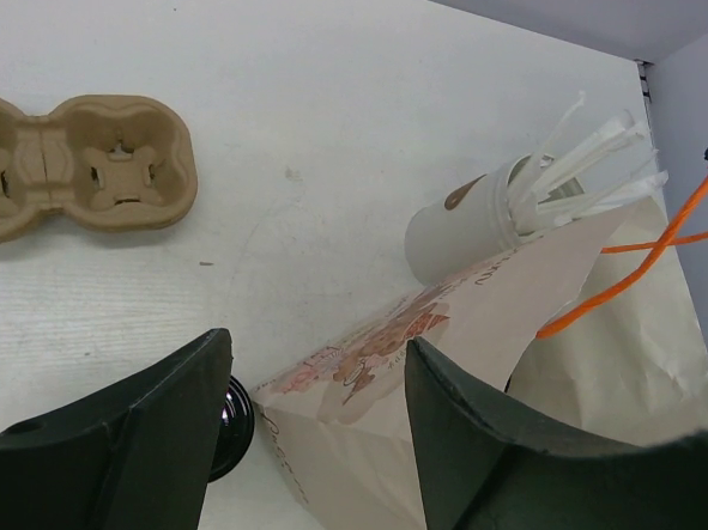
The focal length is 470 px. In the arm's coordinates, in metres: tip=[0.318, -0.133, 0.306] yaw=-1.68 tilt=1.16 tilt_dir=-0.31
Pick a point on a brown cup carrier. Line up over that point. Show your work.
Brown cup carrier: pixel (107, 160)
Where the gripper would land: (189, 376)
Offset right in the picture ≈ -0.085 m
Offset up in the picture ≈ 0.175 m
Picture right, in the arm's axes = (cos(yaw), sin(yaw)) = (cos(-1.68), sin(-1.68)) = (-0.109, -0.994)
Picture up, in the arm's axes = (-sin(yaw), cos(yaw)) = (0.994, -0.109)
Move = offset right × picture right + offset up × picture up = -0.085 × (-0.109, -0.994) + 0.175 × (0.994, -0.109) = (0.183, 0.065) m
Target = tip + move = (0.318, -0.133) + (0.183, 0.065) = (0.501, -0.068) m
Length of the move = √(0.183² + 0.065²) = 0.194 m
Lined up before moving (within 0.02 m)? 0.194 ≥ 0.02, so no
